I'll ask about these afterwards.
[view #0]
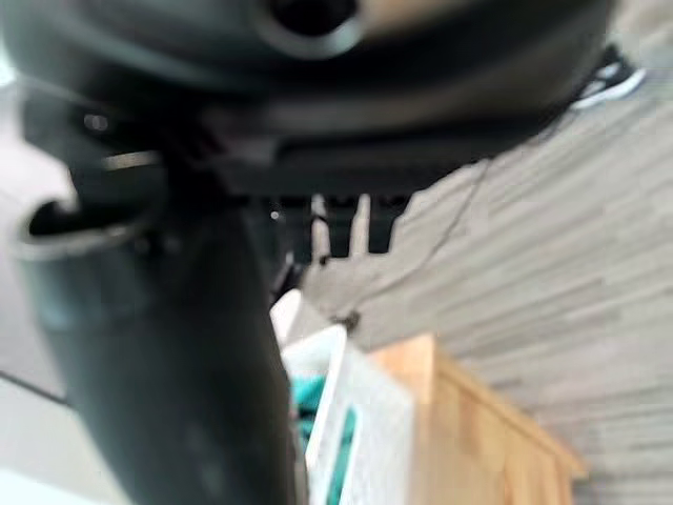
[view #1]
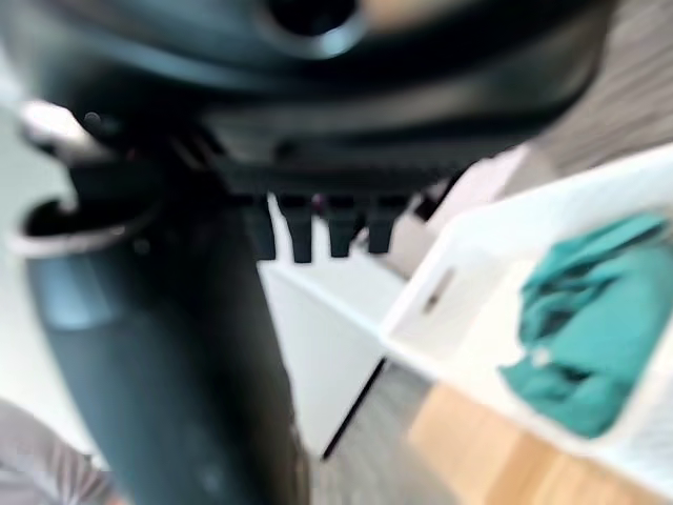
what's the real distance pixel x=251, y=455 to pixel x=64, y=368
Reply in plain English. Close to 0.044 metres.
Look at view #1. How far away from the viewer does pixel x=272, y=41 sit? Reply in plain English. Looks like 0.044 metres.
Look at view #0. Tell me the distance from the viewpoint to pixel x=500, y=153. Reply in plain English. 0.062 metres or so.
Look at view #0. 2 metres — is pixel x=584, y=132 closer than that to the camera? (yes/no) yes
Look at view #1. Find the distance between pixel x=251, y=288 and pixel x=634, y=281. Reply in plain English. Roughly 0.334 metres.
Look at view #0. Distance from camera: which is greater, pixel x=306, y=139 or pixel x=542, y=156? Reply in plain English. Pixel x=542, y=156 is the more distant one.
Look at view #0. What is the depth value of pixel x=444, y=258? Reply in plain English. It's roughly 1.253 metres from the lens.
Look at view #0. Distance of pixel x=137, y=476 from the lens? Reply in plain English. That's 0.071 metres.
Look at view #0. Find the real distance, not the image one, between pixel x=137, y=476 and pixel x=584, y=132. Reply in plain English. I'd say 1.322 metres.
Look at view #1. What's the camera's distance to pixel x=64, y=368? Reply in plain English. Its depth is about 0.064 metres.
